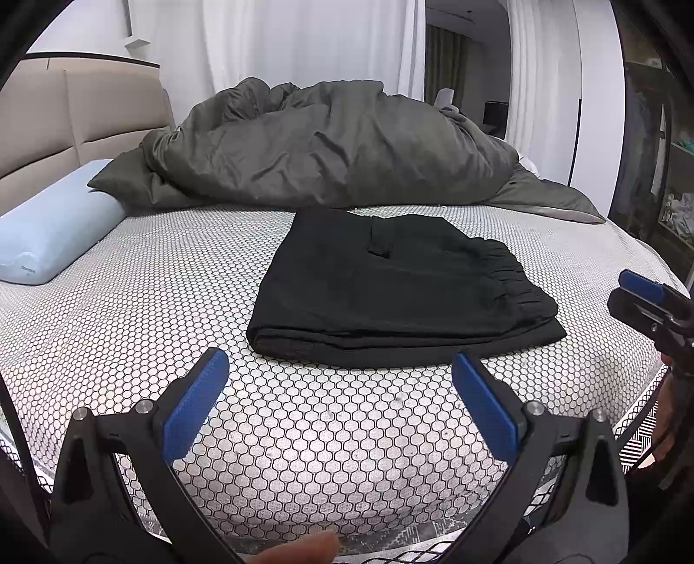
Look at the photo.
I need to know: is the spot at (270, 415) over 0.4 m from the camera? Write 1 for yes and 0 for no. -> 0
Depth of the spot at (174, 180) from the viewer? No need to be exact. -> about 0.54 m
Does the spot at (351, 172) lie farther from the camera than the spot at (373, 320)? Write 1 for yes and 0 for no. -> 1
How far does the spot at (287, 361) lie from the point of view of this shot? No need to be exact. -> about 0.24 m
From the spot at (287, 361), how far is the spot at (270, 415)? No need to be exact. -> about 0.06 m
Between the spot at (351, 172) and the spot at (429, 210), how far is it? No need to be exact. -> about 0.19 m
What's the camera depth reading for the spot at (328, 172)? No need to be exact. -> about 0.55 m
